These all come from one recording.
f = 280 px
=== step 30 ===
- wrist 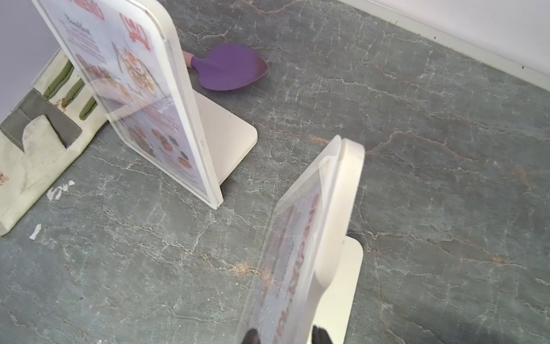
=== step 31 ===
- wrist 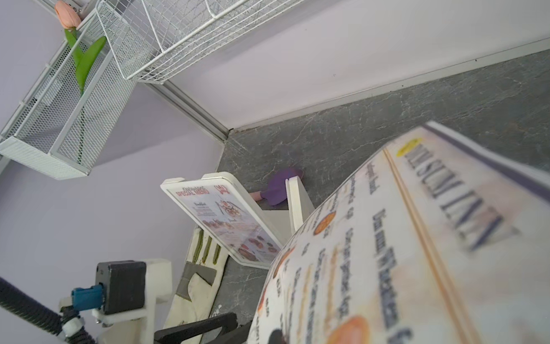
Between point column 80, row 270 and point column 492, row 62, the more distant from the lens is point column 80, row 270.
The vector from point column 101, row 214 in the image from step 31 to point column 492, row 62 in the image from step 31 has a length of 757 mm.
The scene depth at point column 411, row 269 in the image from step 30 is 290 mm.
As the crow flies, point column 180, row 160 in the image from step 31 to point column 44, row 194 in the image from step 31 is 289 mm.
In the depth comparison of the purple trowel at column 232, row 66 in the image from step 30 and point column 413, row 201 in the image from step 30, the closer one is point column 413, row 201 in the image from step 30.
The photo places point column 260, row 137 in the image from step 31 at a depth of 708 mm.
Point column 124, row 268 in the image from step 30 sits 330 mm from the camera.
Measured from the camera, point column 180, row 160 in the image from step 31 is 749 mm away.
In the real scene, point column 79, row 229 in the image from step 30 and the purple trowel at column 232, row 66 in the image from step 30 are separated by 275 mm, point to point.
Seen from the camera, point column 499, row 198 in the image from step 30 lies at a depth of 302 mm.
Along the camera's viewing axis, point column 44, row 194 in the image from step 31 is 536 mm out.
